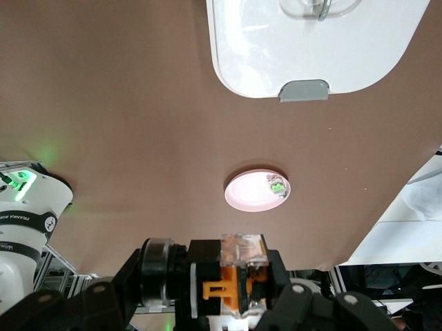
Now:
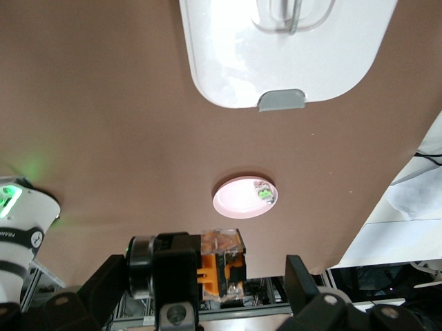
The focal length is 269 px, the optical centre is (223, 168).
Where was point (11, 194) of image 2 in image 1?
[26, 179]
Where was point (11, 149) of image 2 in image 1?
[27, 134]
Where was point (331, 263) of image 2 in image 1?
[339, 260]
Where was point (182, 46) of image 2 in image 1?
[201, 33]
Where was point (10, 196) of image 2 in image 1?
[24, 181]
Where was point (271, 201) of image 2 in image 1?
[283, 195]
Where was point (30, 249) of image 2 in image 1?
[44, 234]
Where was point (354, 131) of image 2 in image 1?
[374, 126]
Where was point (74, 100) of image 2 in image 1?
[90, 86]
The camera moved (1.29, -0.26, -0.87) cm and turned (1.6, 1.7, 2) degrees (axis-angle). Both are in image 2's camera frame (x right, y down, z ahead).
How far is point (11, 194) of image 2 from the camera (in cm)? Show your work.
Same point in image 1: (26, 179)
Lens distortion: small
Corrected for the turn = (26, 179) rotated by (-1.6, -1.7, -2) degrees = (14, 194)
Parallax in x = 14 - 11 = 3 px, too small to triangulate
Estimated depth ≈ 64.0 cm
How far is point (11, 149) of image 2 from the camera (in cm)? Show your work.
Same point in image 1: (27, 134)
Lens distortion: small
Corrected for the turn = (27, 134) rotated by (-1.6, -1.7, -2) degrees = (14, 148)
Parallax in x = 14 - 11 = 3 px, too small to triangulate
Estimated depth ≈ 58.2 cm
